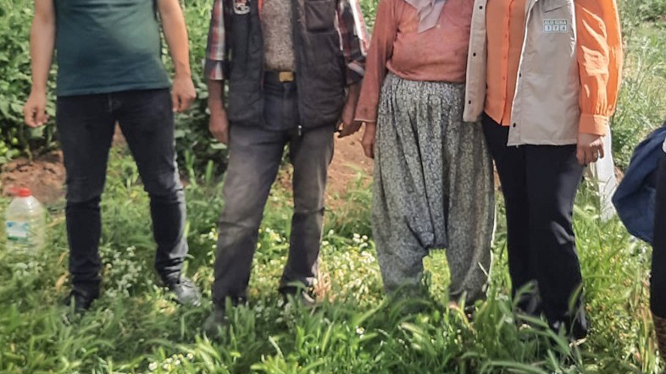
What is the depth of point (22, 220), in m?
3.430
